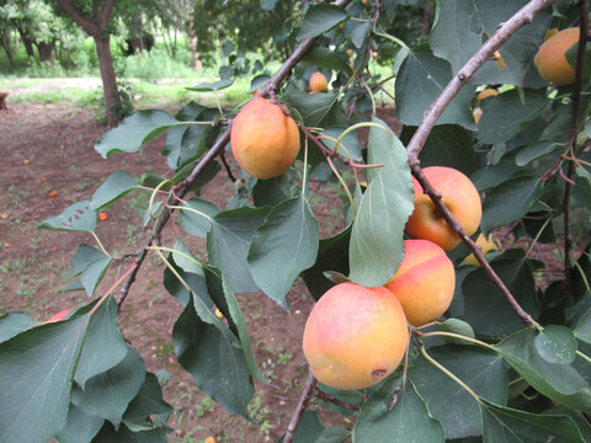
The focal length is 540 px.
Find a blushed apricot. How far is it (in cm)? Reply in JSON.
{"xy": [264, 139], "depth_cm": 34.0}
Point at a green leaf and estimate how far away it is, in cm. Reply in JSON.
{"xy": [382, 212], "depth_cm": 24.7}
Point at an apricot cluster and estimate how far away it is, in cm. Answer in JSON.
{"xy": [404, 299], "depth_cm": 27.6}
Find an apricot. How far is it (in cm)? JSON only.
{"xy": [355, 336], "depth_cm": 24.6}
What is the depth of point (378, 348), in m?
0.25
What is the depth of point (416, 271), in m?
0.27
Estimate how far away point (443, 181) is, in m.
0.31
